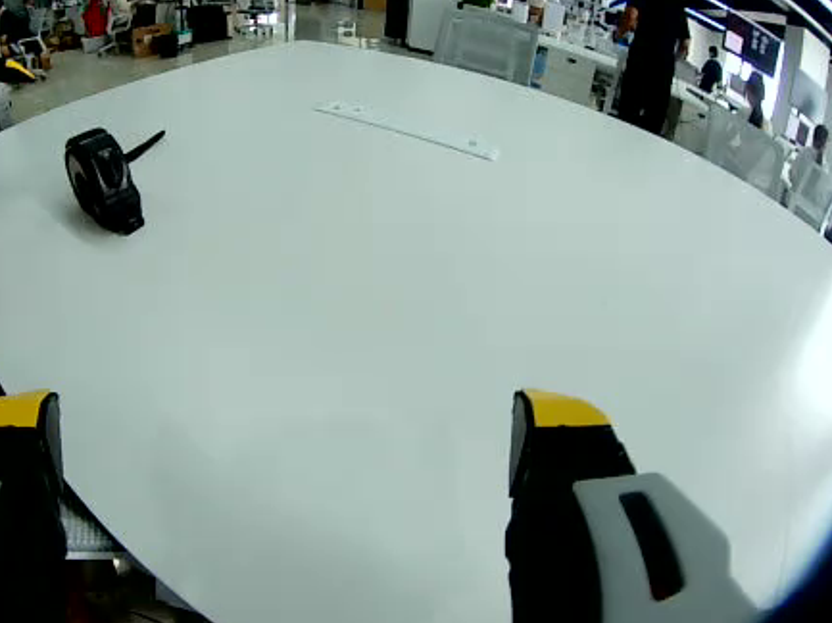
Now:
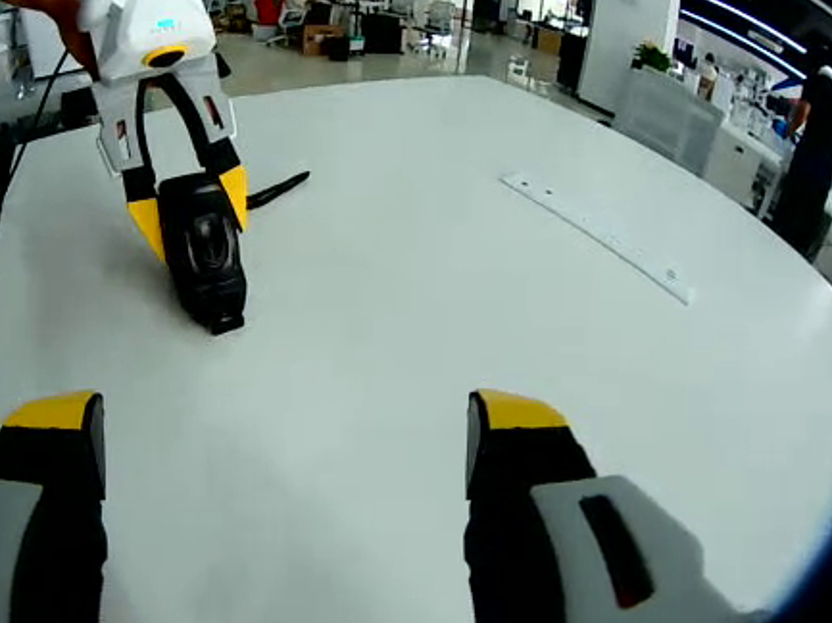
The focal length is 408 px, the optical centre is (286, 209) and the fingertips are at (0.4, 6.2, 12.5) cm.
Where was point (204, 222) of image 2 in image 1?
[105, 152]
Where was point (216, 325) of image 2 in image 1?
[126, 227]
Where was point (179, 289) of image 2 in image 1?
[90, 212]
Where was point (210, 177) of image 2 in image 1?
[102, 132]
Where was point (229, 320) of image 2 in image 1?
[134, 220]
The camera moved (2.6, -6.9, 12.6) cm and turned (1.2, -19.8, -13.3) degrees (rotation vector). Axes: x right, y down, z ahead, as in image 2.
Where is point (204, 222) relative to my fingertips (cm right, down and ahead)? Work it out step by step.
Same point in image 1: (105, 152)
Lens distortion: too large to triangulate
Depth: about 25.2 cm
Right of the camera = (x - centre x) * depth / focal length = (204 - 286) * 25.2 / 408 = -5.1 cm
Down from the camera = (y - centre y) * depth / focal length = (222 - 209) * 25.2 / 408 = 0.8 cm
Offset = (right, down, depth) - fingertips = (-5.1, 0.8, 25.2) - (0.4, 6.2, 12.5) = (-5.5, -5.4, 12.7) cm
Would the fingertips close on that exact spot? no
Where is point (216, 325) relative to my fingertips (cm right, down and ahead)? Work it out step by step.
Same point in image 1: (126, 227)
Lens distortion: small
Corrected for the turn = (126, 227) rotated by (-1.2, 19.8, 13.3) degrees = (273, 215)
Disparity in y = 215 - 325 = -110 px
Pixels from centre = 215 - 209 = 6 px
Depth = (focal length * move down - pixels from centre * move ahead) / disparity = (408 * (-6.9) - 6 * 12.6) / (-110) = (-2815.2 - 75.6) / (-110) = -2890.8 / (-110) = 26.3 cm
Right of the camera: about -4.7 cm
Down from the camera: about 7.8 cm
Offset = (right, down, depth) - fingertips = (-4.7, 7.8, 26.3) - (0.4, 6.2, 12.5) = (-5.1, 1.6, 13.8) cm
Would the fingertips close on that exact spot? no
